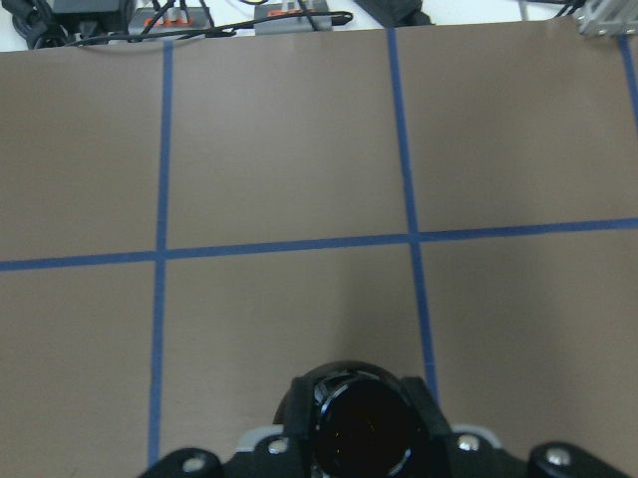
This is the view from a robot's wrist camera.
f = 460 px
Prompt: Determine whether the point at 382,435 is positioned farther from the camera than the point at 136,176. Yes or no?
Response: no

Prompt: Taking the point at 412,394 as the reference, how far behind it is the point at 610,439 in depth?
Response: The depth of the point at 610,439 exceeds that of the point at 412,394 by 10.1 in.

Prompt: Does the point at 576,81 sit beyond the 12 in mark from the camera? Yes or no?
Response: yes

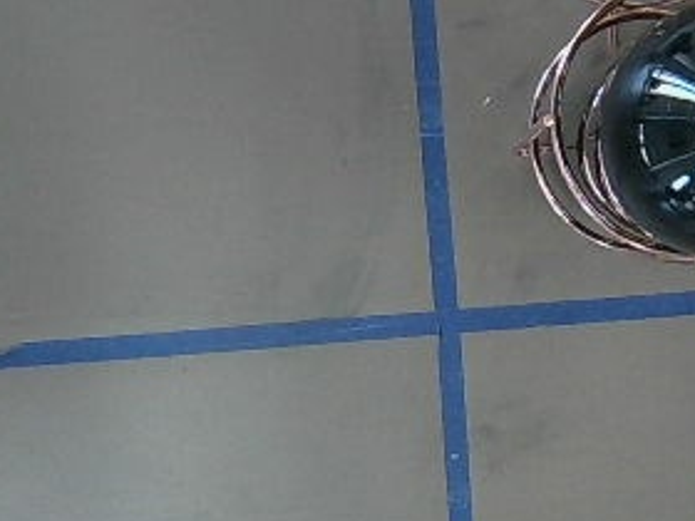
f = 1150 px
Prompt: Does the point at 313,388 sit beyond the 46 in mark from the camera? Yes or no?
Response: no

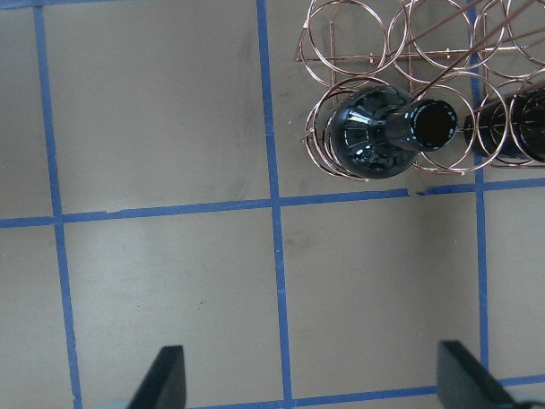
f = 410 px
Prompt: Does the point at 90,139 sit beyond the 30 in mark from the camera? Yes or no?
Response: no

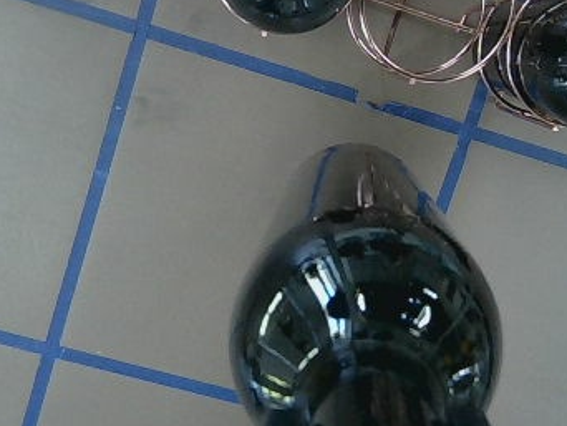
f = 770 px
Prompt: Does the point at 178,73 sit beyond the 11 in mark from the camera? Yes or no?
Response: yes

